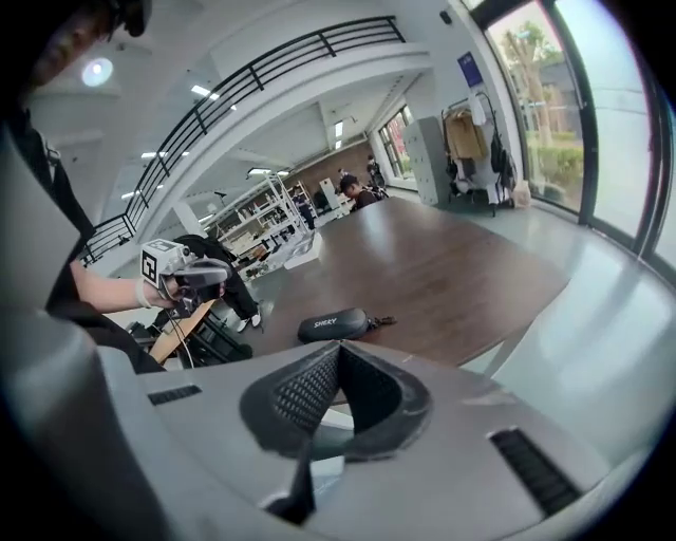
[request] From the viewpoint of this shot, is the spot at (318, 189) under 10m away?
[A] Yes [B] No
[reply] [A] Yes
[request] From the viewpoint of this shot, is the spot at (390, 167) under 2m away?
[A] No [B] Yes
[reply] [A] No
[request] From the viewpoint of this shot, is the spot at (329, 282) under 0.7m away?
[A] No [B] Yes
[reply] [B] Yes
